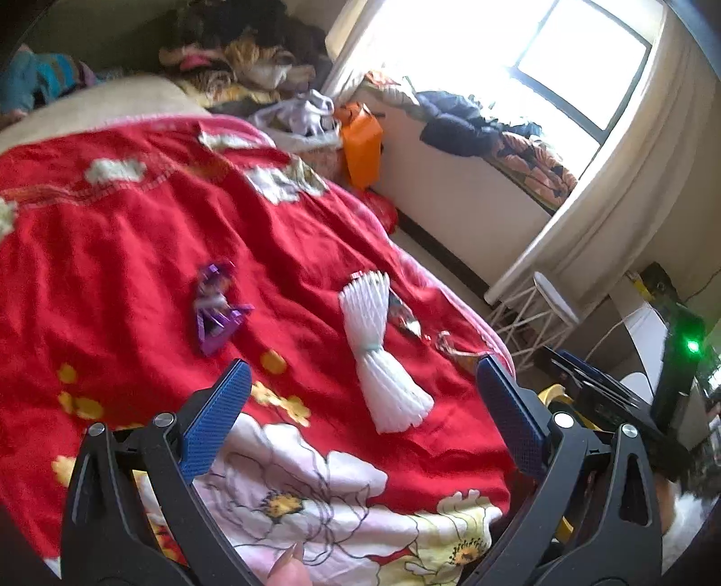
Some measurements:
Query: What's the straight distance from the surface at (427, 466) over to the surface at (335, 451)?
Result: 84 mm
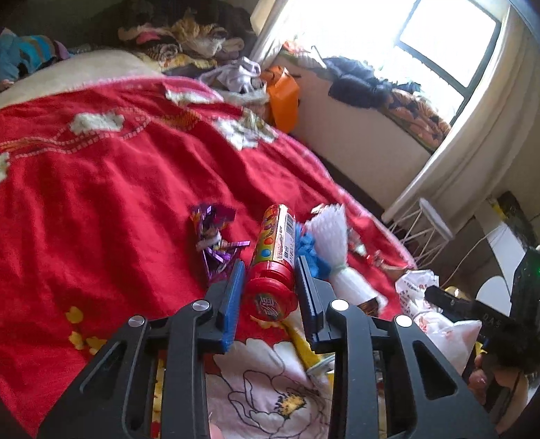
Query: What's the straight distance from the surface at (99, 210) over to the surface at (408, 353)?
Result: 228 mm
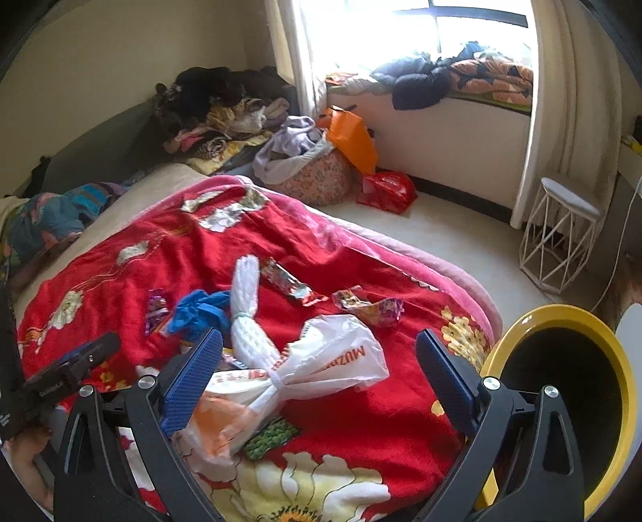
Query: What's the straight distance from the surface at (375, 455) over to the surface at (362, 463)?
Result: 12 mm
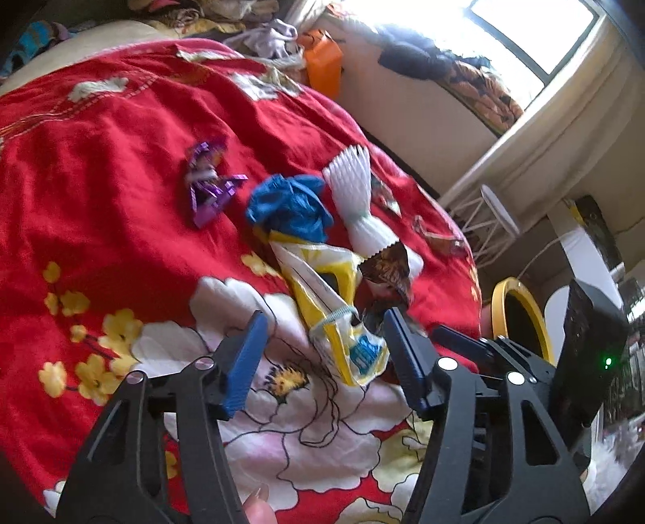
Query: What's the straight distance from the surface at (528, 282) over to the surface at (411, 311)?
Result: 1345 mm
